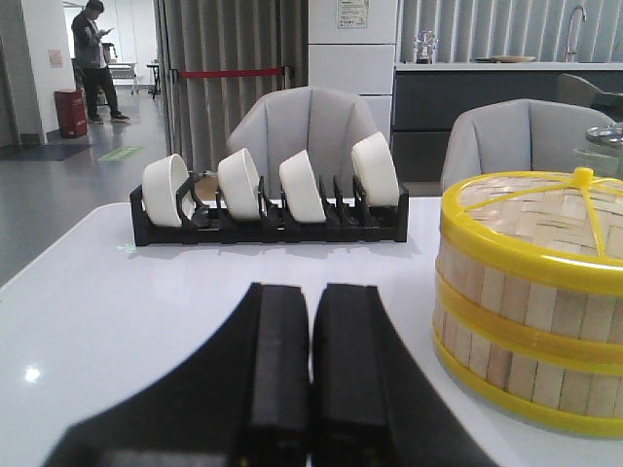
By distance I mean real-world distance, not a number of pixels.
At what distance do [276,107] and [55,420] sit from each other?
4.205 feet

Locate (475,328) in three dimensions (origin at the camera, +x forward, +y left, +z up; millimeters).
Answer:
(389, -132, -94)

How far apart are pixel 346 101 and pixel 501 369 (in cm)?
124.0

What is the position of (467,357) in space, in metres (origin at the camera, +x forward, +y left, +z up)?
(0.403, -0.130, -0.122)

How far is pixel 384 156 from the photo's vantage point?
2.309 ft

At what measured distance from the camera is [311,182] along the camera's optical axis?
2.267 feet

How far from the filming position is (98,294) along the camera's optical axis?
0.57m

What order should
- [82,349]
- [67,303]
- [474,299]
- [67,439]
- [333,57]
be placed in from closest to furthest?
1. [67,439]
2. [474,299]
3. [82,349]
4. [67,303]
5. [333,57]

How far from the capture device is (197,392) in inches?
2.94

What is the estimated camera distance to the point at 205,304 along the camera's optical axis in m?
0.54

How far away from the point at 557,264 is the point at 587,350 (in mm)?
67

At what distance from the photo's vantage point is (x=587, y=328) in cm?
33.2

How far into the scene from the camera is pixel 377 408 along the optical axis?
0.253ft

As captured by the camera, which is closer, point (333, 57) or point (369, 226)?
point (369, 226)

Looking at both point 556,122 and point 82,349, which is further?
point 556,122

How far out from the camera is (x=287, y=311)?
10.2 centimetres

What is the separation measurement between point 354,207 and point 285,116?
832 millimetres

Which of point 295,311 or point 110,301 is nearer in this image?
point 295,311

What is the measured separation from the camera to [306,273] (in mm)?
618

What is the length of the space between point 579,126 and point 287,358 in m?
1.18

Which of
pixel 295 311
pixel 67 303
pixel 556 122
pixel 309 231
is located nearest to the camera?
pixel 295 311

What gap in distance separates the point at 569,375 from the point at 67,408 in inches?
15.15

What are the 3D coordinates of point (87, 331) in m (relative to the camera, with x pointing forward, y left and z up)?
(0.491, 0.230, -0.122)
